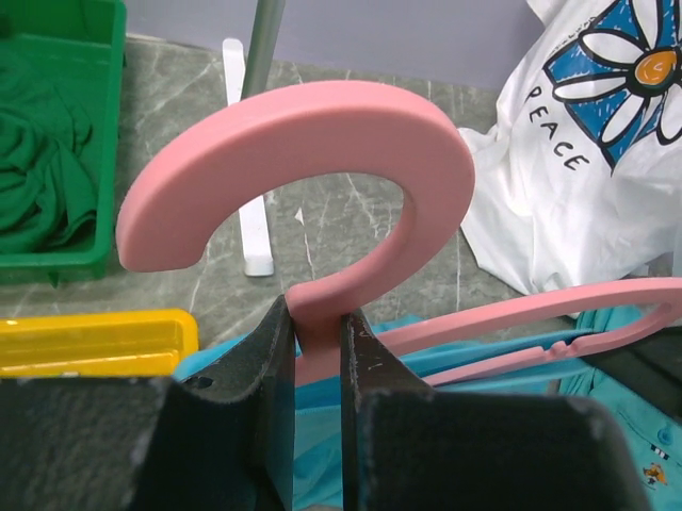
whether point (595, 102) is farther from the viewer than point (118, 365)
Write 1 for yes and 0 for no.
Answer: 1
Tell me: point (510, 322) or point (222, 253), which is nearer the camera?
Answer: point (510, 322)
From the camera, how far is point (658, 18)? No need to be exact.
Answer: 19 inches
